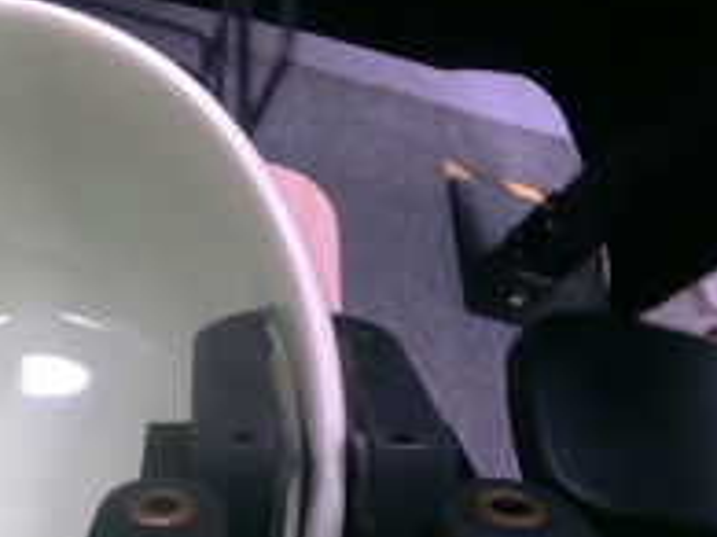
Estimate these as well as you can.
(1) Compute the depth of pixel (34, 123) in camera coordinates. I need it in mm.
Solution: ~132 mm
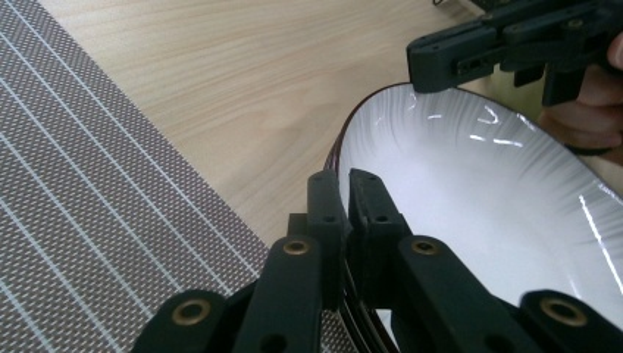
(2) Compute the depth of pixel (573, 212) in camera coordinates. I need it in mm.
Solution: ~183 mm
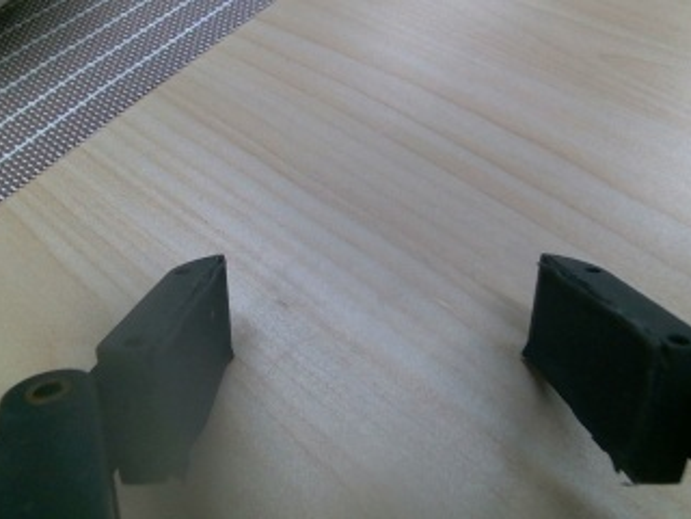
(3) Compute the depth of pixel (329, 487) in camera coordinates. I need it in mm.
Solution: ~91 mm
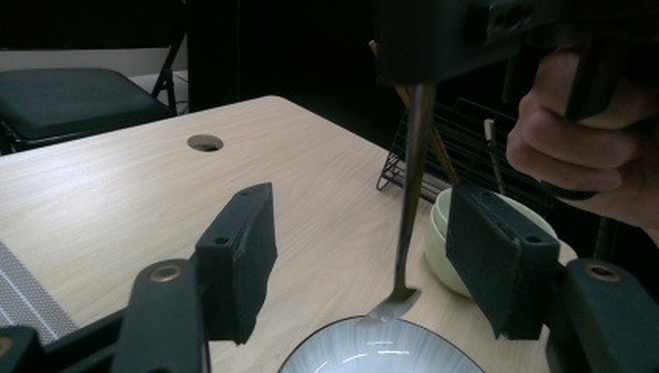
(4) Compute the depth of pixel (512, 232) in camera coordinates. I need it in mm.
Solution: ~72 mm
